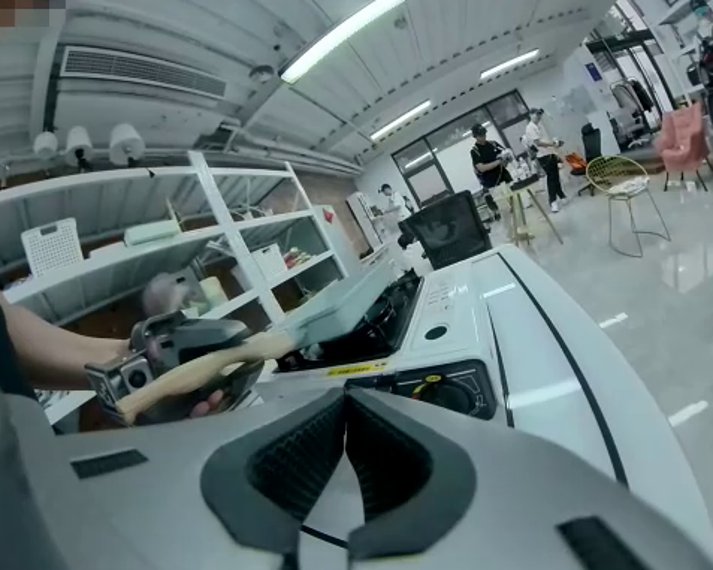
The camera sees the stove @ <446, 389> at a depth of 17.7 centimeters.
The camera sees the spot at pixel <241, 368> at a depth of 19.5 centimeters.
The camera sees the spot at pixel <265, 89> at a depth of 168.2 centimeters.
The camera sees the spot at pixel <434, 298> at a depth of 30.5 centimeters.
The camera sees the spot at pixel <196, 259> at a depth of 146.8 centimeters.
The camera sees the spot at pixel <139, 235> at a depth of 71.9 centimeters.
